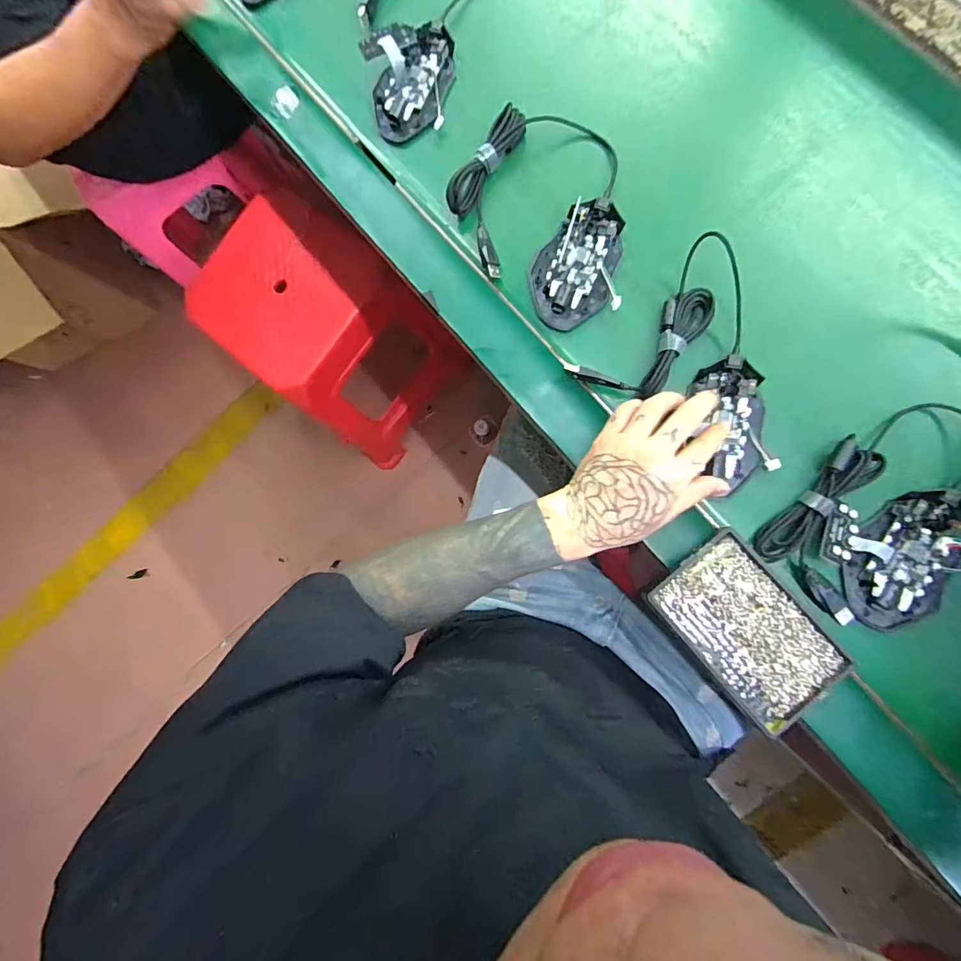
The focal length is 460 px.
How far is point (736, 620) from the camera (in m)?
0.361
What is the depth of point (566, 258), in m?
0.411
